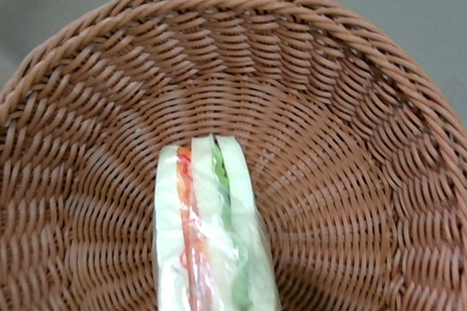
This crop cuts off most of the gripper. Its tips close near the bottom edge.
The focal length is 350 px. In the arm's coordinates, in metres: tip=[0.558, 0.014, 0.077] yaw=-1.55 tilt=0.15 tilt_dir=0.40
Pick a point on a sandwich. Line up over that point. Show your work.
Sandwich: pixel (214, 276)
Spot straight below the gripper: (242, 302)
Offset right in the picture ≈ -0.011 m
Offset up in the picture ≈ 0.015 m
Picture right, in the arm's axes = (cos(yaw), sin(yaw)) = (cos(-1.55), sin(-1.55)) = (0.021, -1.000)
Picture up, in the arm's axes = (-sin(yaw), cos(yaw)) = (1.000, 0.021)
Move = offset right × picture right + offset up × picture up = -0.011 × (0.021, -1.000) + 0.015 × (1.000, 0.021) = (0.015, 0.011) m
New position = tip + move = (0.558, 0.014) + (0.015, 0.011) = (0.573, 0.025) m
Length of the move = √(0.015² + 0.011²) = 0.019 m
Lined up to begin with (within 0.02 m)? 0.019 < 0.02, so yes
